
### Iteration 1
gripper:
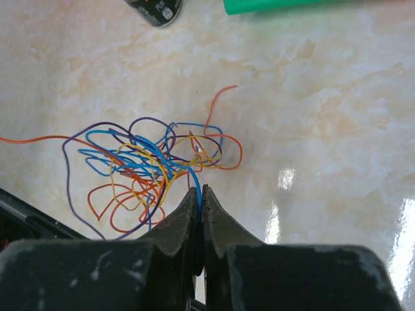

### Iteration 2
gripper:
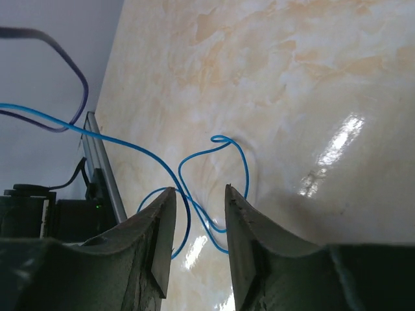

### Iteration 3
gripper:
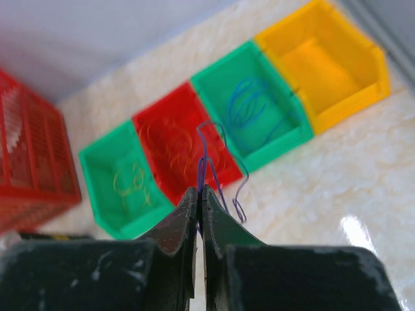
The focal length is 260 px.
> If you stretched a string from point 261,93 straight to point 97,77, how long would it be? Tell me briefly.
Best guess: 0.409 metres.
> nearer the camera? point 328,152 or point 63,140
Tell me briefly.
Point 328,152, by the look of it.
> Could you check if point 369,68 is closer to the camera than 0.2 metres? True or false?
False
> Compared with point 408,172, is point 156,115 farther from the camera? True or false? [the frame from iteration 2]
True
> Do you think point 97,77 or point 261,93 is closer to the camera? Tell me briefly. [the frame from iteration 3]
Point 261,93 is closer to the camera.
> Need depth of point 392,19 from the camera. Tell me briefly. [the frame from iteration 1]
Point 392,19 sits about 0.218 metres away.
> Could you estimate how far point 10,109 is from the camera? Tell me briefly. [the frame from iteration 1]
Looks like 0.473 metres.
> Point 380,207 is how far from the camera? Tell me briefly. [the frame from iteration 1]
Roughly 0.207 metres.
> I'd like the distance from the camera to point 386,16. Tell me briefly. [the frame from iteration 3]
0.452 metres or so.
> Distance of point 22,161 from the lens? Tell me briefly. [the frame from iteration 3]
About 0.423 metres from the camera.
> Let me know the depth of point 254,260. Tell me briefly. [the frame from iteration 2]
Estimated at 0.070 metres.
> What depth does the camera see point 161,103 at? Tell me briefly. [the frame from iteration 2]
0.282 metres, roughly.
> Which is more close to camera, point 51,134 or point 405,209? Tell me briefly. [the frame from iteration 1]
Going with point 405,209.
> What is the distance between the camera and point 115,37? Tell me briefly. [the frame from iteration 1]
About 0.369 metres.
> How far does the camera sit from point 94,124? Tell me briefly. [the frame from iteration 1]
Close to 0.368 metres.
